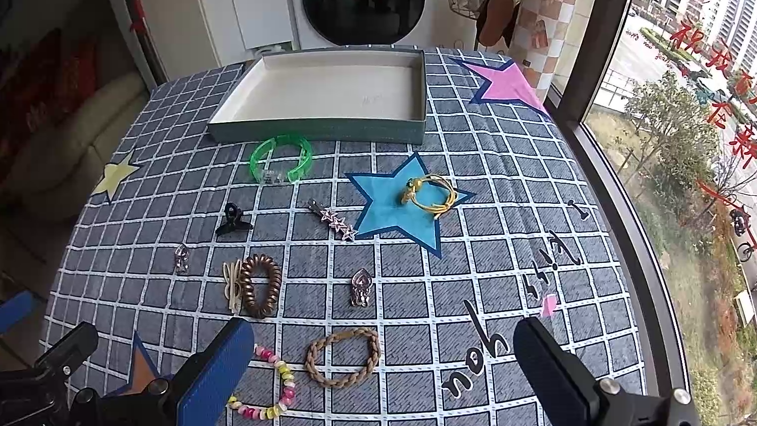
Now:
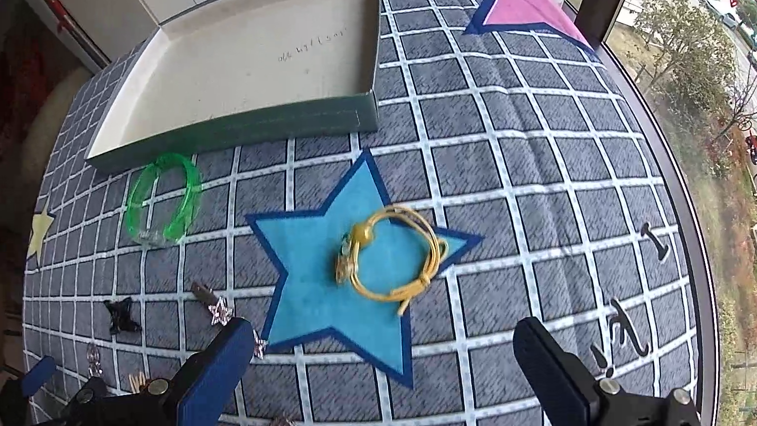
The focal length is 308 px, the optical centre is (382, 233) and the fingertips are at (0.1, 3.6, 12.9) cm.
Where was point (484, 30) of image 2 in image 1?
[481, 102]
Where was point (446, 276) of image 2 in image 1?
[457, 208]
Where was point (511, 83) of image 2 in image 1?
[494, 130]
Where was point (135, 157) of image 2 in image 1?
[248, 134]
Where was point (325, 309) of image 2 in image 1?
[393, 217]
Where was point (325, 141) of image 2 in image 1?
[393, 146]
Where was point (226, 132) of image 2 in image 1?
[329, 130]
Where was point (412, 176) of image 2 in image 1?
[439, 166]
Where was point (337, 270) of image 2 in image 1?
[402, 199]
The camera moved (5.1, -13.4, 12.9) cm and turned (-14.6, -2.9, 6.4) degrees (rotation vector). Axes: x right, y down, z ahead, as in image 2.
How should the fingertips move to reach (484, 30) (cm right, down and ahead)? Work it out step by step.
Match in image 1: (481, 102)
Lens distortion: too large to triangulate
Estimated depth ≈ 21.4 cm
Right of the camera ≈ 8.8 cm
Down from the camera ≈ -17.5 cm
From the fingertips = (right, down, depth) - fingertips = (8.8, -17.5, 21.4) - (0.1, 3.6, 12.9) = (8.7, -21.1, 8.5) cm
Would the fingertips close on that exact spot? no
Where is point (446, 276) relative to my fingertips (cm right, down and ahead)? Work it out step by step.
Match in image 1: (457, 208)
Lens distortion: small
Corrected for the turn = (457, 208) rotated by (14.6, 2.9, -6.4) degrees = (471, 115)
Shift in y = 115 - 276 = -161 px
Pixels from centre = 115 - 233 = -118 px
Depth = (focal length × move down - pixels from centre × move ahead) / shift = (308 × (-13.4) - (-118) × 12.9) / (-161) = (-4127.2 - (-1522.2)) / (-161) = -2605 / (-161) = 16.2 cm
Right of the camera = (x - centre x) × depth / focal length = (446 - 382) × 16.2 / 308 = 3.4 cm
Down from the camera = (y - centre y) × depth / focal length = (276 - 233) × 16.2 / 308 = 2.3 cm
From the fingertips = (right, down, depth) - fingertips = (3.4, 2.3, 16.2) - (0.1, 3.6, 12.9) = (3.3, -1.3, 3.3) cm
Would the fingertips close on that exact spot? no
